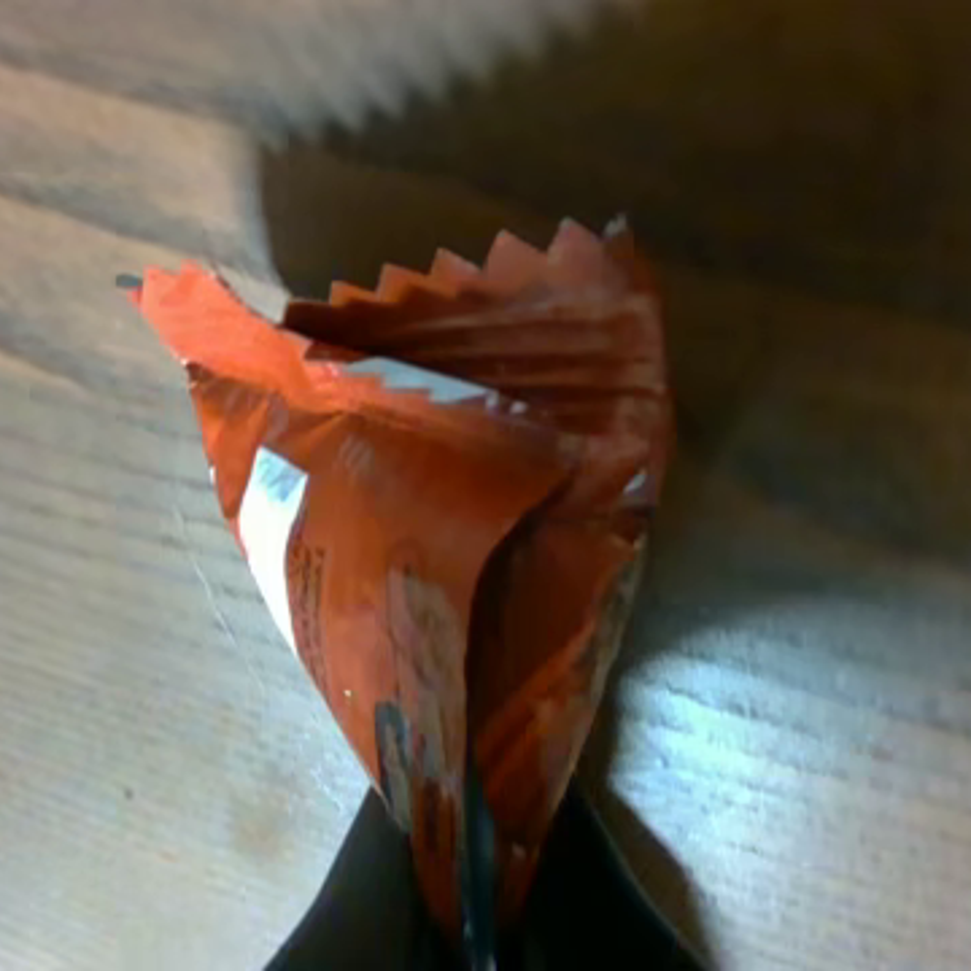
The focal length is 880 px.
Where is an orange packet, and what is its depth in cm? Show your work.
Position in the image: (435, 422)
Endpoints: (277, 617), (662, 462)
Size in pixels = √((662 - 277)² + (617 - 462)²) = 415 px
Actual size ≈ 3.9 cm
Depth = focal length · actual size / size in pixels = 880 · 3.9 / 415 = 8.3 cm
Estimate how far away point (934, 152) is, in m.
0.063
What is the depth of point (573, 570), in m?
0.073
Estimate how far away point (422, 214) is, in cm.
7.9
